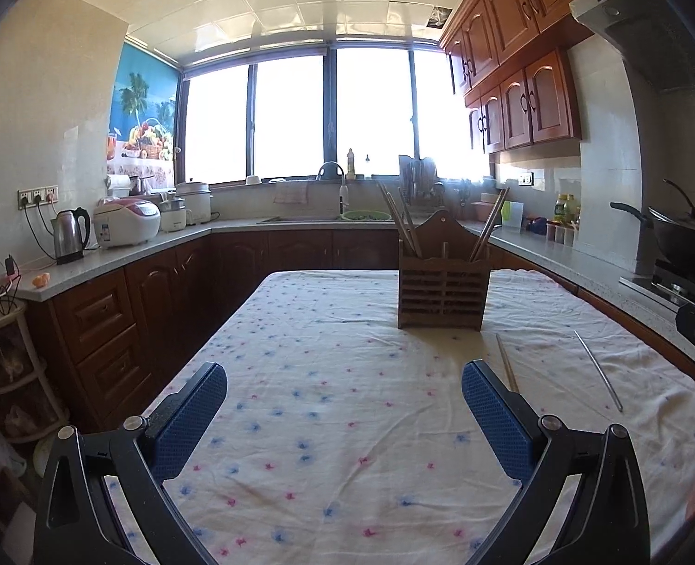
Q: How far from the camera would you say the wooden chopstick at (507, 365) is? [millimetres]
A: 328
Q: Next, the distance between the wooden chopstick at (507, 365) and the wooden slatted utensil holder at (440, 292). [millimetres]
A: 154
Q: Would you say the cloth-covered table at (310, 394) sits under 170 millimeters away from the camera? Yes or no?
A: no
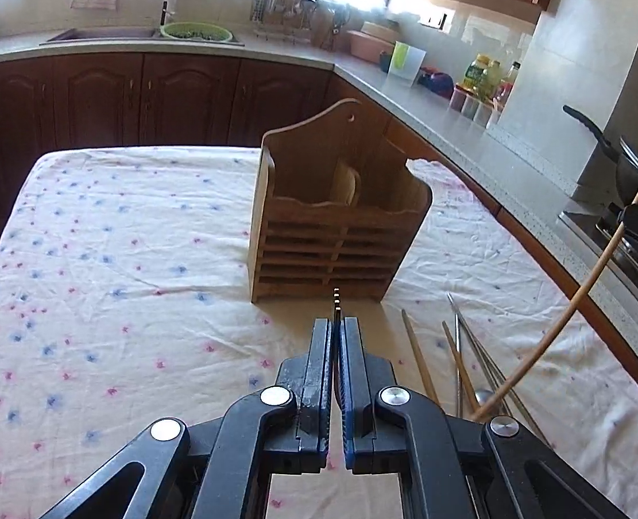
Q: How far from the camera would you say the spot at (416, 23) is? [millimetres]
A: 1541
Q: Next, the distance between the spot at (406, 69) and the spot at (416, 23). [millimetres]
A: 661
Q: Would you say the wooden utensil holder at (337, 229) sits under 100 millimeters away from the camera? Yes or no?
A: no
